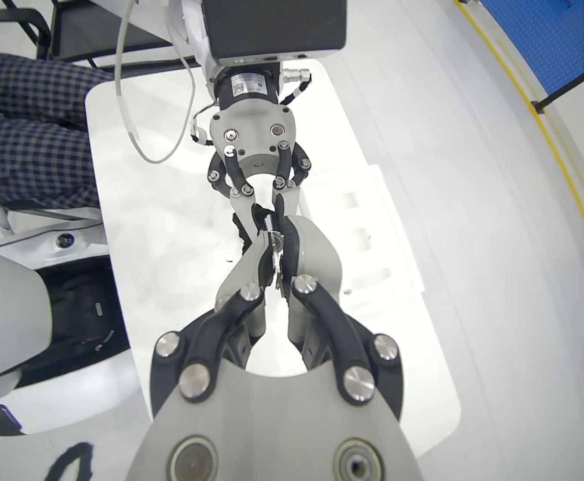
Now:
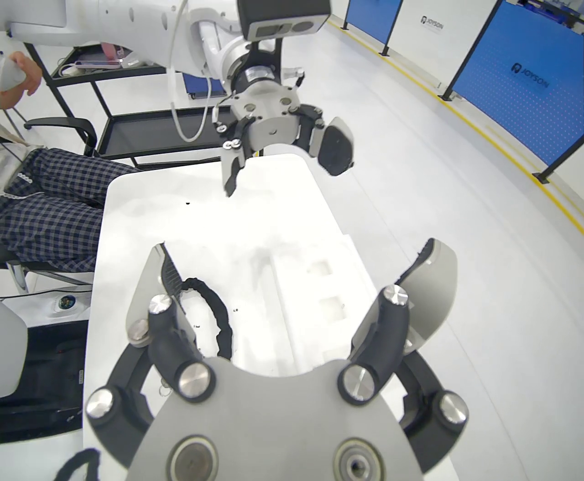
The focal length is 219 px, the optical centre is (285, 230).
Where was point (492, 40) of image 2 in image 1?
out of view
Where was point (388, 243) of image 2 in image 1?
[385, 167]
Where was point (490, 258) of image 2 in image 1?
[475, 187]
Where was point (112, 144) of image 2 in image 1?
[66, 40]
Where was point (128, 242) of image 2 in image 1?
[131, 172]
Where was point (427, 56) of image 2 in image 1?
out of view
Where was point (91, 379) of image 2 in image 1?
[133, 317]
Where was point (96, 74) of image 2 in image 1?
out of view
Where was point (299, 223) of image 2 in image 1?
[322, 150]
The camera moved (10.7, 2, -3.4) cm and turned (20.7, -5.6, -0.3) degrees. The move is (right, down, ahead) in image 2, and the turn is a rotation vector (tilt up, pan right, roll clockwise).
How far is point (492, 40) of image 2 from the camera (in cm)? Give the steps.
Match in image 1: out of view, so can't triangulate
Estimated depth ≈ 194.9 cm
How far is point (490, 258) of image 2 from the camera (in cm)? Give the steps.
Match in image 1: (475, 187)
Lens distortion: too large to triangulate
Estimated depth ≈ 132.4 cm
